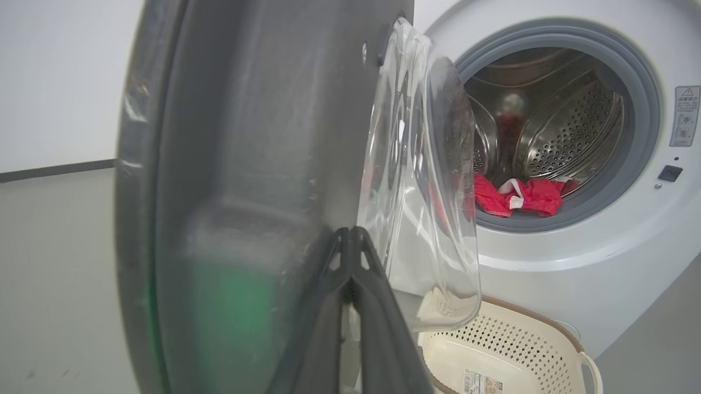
viewer distance to the point at (454, 358):
0.617 m.
the point at (526, 309) → the point at (482, 93) length:
0.570 m.
the point at (111, 321) camera depth:
0.621 m.
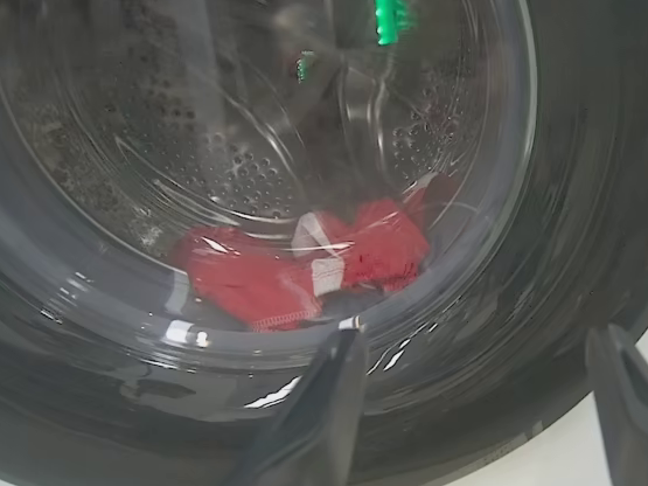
viewer distance to the drum at pixel (197, 134):
0.410 m.
the point at (117, 362) → the drum at pixel (197, 134) length:
0.152 m.
the clothes at pixel (291, 268) camera depth:
0.424 m.
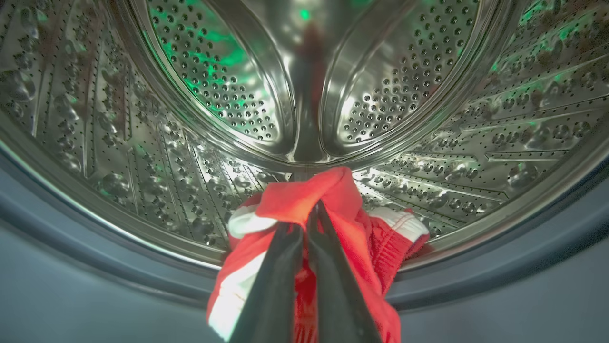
viewer distance to the point at (344, 92):
0.377 m.
the point at (448, 120) → the point at (289, 116) length:
0.239 m.
the point at (448, 120) camera depth:
0.319 m.
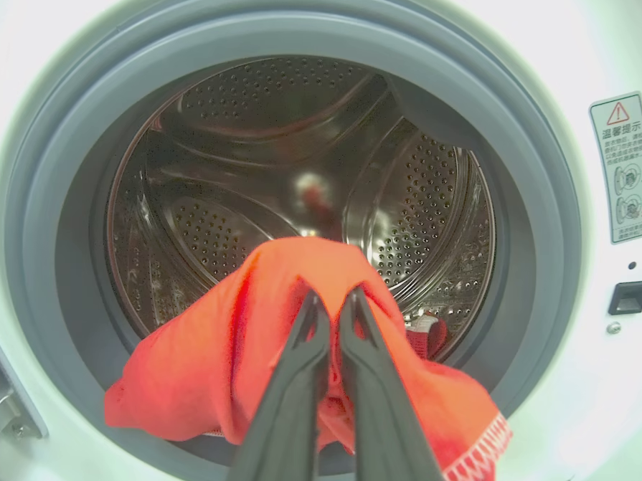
viewer distance to the point at (126, 333):
0.286 m.
the point at (103, 444) → the point at (126, 333) length:
0.083 m.
the point at (103, 444) camera depth:
0.251 m.
